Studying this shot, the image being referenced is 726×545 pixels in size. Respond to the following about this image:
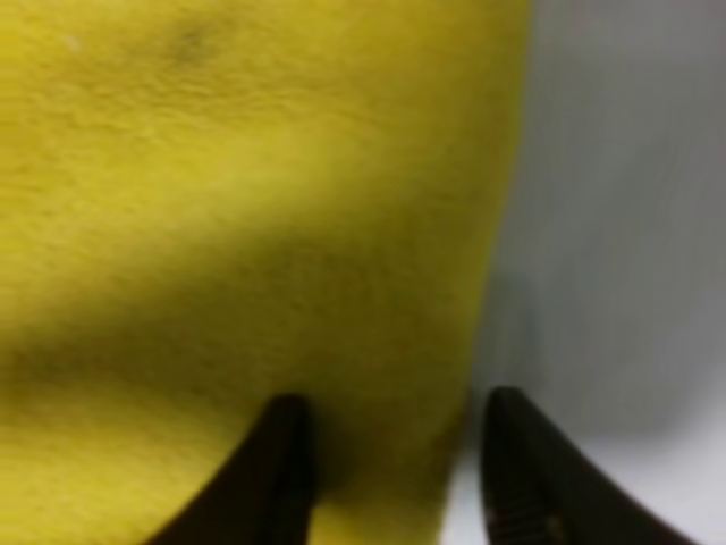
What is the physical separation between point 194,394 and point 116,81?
5.2 centimetres

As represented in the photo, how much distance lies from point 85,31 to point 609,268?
0.306 feet

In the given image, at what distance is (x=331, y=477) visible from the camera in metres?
0.118

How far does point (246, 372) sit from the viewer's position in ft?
0.375

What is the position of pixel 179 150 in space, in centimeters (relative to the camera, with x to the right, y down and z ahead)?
(-2.9, -1.9, 10.9)

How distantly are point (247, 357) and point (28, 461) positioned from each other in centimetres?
4.1

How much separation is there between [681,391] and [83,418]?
0.104 metres

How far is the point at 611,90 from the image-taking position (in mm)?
112

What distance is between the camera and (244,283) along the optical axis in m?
0.112

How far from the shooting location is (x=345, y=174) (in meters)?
0.108

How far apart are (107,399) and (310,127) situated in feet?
0.184

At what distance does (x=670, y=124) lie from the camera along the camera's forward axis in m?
0.113

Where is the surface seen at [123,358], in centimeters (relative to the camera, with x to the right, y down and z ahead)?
(-3.9, 1.5, 11.4)

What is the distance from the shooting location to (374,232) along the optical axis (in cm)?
11.0

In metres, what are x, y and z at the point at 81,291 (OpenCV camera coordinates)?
(-0.045, 0.004, 0.112)

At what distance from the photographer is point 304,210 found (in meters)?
0.109

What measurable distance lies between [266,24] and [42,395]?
70mm

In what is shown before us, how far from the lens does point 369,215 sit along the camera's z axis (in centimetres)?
10.9
